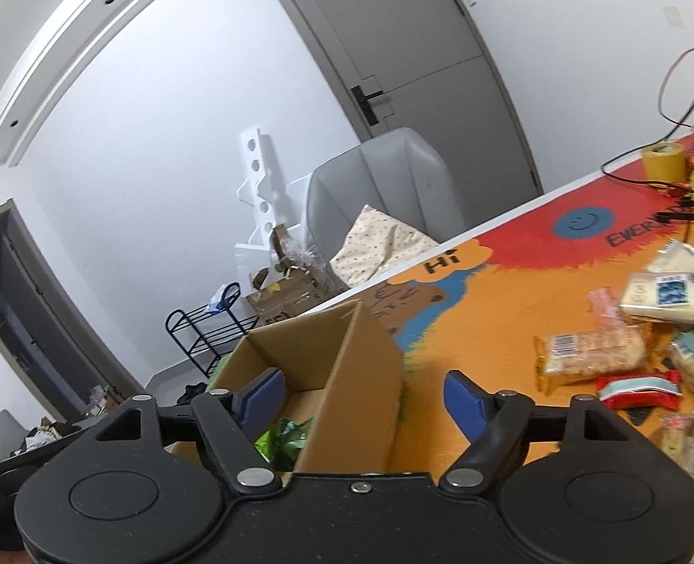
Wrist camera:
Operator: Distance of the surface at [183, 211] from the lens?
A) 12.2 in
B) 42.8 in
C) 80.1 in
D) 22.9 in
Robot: C)
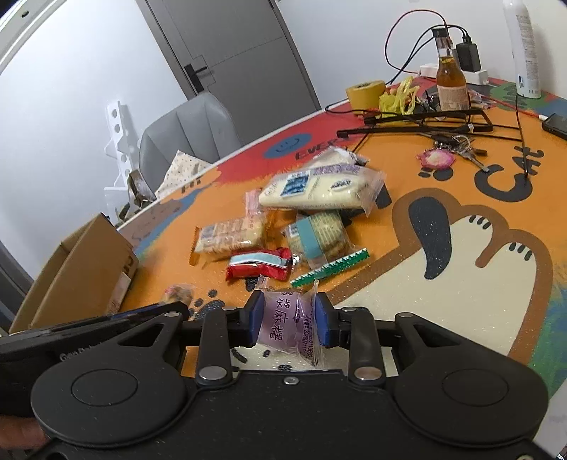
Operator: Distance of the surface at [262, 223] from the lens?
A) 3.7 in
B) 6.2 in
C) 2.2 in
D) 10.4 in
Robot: D)
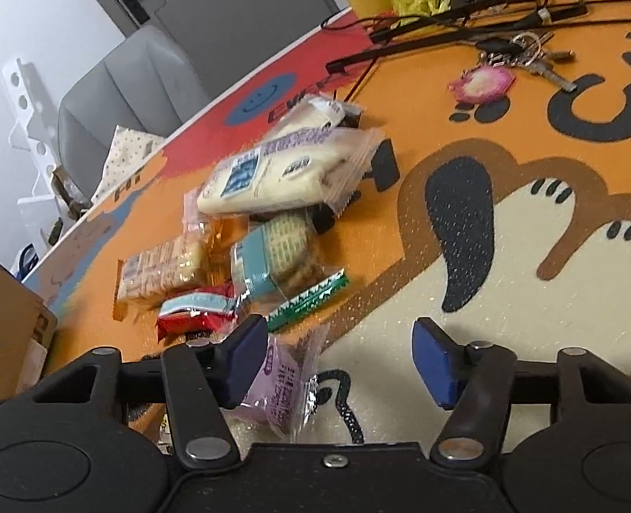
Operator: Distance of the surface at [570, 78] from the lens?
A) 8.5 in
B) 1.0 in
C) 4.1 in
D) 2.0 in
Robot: A)
